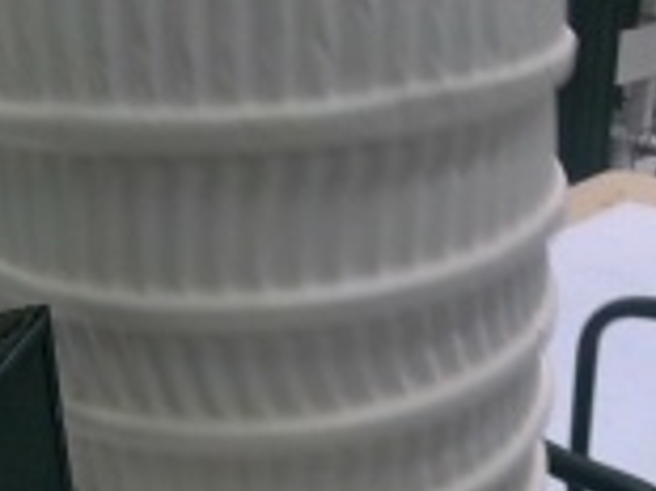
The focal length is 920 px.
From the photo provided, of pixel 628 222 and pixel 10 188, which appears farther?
pixel 628 222

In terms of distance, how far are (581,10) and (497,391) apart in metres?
1.368

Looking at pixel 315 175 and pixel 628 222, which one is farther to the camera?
pixel 628 222

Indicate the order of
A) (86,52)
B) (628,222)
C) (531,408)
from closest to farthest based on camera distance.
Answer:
(86,52) < (531,408) < (628,222)

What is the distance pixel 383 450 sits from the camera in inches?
3.96

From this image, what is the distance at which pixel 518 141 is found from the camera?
9.9cm

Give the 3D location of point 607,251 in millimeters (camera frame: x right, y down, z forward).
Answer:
(185, 5, 599)

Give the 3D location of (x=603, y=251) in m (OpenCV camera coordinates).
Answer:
(0.182, 0.005, 0.599)

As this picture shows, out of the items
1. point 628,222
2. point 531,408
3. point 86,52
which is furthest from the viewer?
point 628,222

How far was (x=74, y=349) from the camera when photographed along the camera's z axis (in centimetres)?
8.9

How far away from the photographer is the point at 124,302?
89 mm

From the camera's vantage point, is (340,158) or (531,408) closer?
(340,158)

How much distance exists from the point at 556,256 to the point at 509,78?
52.2cm

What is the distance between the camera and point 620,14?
1.397 m

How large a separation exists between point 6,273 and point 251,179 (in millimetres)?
26

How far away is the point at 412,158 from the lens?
9.0cm

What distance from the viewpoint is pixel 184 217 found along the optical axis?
89 millimetres

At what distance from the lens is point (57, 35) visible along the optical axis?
0.284 feet

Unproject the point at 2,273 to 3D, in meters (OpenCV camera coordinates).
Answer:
(-0.032, 0.003, 0.092)

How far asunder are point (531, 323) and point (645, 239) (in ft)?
1.772

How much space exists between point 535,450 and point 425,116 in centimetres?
5.6

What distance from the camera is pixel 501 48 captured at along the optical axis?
9.2 cm
